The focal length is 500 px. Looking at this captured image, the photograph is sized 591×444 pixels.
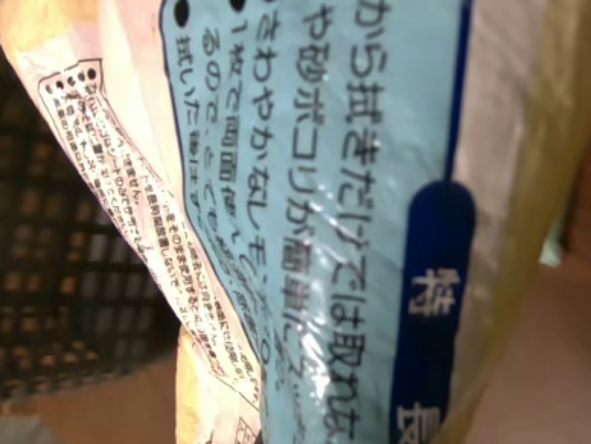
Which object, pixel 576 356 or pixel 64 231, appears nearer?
pixel 576 356

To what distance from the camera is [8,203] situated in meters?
0.426

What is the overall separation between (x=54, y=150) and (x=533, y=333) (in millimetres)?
406

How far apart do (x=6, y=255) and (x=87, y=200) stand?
80 mm

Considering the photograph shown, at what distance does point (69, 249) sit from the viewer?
0.470 metres

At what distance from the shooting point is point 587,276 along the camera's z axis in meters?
0.272

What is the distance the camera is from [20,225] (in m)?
0.437

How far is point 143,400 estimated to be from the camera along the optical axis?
24.69 inches

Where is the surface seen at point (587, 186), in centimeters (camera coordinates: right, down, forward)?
(17.4, -2.1, 28.0)

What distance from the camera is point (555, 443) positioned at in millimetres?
270

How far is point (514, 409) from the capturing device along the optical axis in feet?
0.955

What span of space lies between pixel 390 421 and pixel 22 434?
105.8cm

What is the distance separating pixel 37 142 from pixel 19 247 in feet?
0.298

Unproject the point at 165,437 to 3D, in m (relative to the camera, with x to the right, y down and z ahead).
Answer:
(-0.150, 0.250, 0.579)

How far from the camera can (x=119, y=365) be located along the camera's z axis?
1.754 ft

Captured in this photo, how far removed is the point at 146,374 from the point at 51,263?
0.759 feet

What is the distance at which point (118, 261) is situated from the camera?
0.506 m

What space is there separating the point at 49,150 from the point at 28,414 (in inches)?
27.05

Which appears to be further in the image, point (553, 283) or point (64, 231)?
point (64, 231)

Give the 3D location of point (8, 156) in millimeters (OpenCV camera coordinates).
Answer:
(-230, -52, 419)
